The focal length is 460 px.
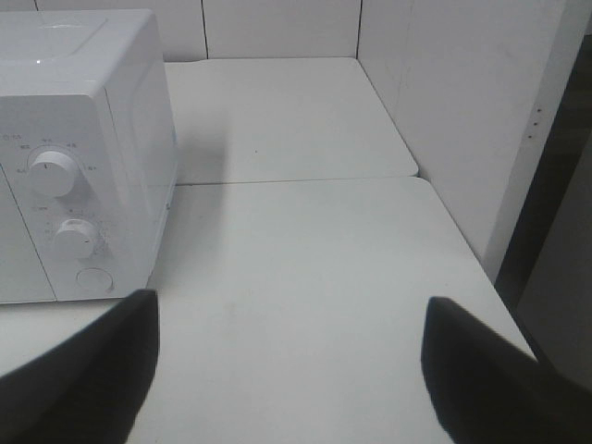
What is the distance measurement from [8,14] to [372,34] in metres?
0.681

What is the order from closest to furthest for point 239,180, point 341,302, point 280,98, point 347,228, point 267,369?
point 267,369, point 341,302, point 347,228, point 239,180, point 280,98

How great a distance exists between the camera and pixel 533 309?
1229mm

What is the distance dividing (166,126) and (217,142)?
162mm

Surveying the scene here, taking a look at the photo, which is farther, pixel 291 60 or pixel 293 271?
pixel 291 60

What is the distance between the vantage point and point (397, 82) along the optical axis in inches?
33.64

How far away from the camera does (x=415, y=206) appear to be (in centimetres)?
66.9

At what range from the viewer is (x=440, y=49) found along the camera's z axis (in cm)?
66.5

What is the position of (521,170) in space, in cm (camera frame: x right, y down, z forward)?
(24.6, -3.8, 50.9)

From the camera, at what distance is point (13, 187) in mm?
414

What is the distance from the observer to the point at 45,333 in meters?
0.490

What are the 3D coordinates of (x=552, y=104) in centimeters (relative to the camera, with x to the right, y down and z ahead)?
(25.5, -10.1, 46.5)

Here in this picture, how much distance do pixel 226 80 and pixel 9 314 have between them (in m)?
0.684

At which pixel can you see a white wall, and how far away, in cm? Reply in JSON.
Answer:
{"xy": [462, 111], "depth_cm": 61.0}

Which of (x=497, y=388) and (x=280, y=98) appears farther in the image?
(x=280, y=98)

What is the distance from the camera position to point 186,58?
1.112 metres

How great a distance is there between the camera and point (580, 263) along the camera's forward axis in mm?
1043

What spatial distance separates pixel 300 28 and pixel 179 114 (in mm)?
372
